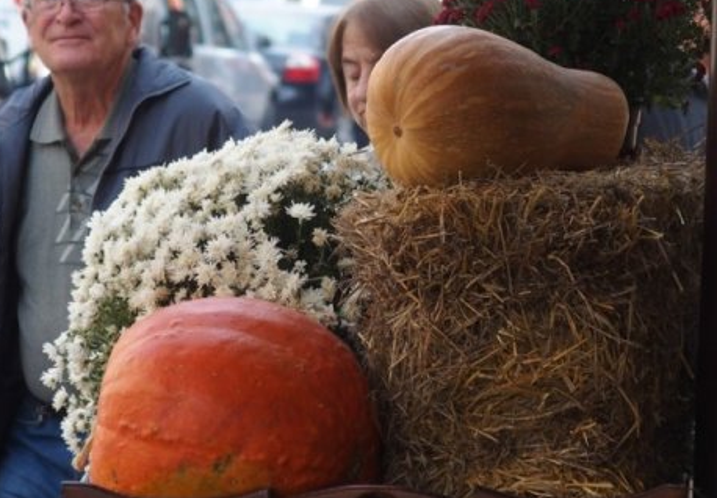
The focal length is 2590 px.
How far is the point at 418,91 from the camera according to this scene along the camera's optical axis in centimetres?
396

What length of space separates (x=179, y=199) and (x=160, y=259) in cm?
22

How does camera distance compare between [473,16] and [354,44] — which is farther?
[354,44]

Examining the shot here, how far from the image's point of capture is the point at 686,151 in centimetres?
464

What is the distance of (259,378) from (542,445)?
44cm

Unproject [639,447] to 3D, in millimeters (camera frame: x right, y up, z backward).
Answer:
(426, -300, -3928)

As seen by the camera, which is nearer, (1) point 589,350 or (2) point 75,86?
(1) point 589,350

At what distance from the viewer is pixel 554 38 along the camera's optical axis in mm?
4526

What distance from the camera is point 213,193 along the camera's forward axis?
466 cm

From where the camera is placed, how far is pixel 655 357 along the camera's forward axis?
3.94m

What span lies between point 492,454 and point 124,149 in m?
2.98

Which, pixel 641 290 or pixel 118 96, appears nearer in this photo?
pixel 641 290

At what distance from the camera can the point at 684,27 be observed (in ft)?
14.9

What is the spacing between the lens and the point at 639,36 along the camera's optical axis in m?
4.54

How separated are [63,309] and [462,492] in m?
2.70

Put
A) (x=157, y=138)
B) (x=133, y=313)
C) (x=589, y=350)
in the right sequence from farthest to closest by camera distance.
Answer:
(x=157, y=138) → (x=133, y=313) → (x=589, y=350)

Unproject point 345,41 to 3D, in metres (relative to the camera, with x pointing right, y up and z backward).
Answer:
(-0.04, 0.55, -6.84)

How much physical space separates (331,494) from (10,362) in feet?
9.81

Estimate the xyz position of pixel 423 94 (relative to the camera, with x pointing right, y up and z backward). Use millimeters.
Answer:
(99, 235, -3949)

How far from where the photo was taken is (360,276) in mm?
4115

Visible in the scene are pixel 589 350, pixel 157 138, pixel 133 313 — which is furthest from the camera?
pixel 157 138

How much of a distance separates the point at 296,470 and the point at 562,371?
42cm

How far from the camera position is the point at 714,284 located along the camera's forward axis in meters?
3.85
